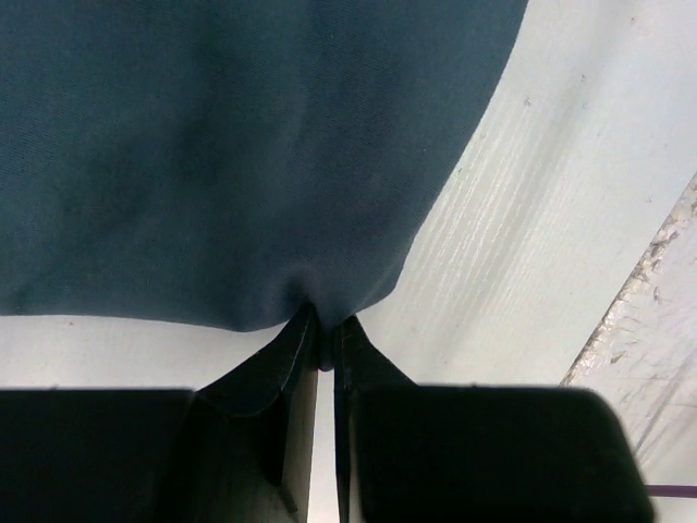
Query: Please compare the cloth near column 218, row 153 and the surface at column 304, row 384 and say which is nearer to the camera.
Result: The surface at column 304, row 384.
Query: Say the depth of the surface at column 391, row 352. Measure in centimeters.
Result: Approximately 19.5 centimeters.
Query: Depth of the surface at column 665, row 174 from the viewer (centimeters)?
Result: Approximately 19.5 centimeters.
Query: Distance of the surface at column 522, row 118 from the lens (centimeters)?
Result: Approximately 16.2 centimeters.
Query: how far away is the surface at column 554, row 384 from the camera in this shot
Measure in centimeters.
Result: Approximately 23.8 centimeters.
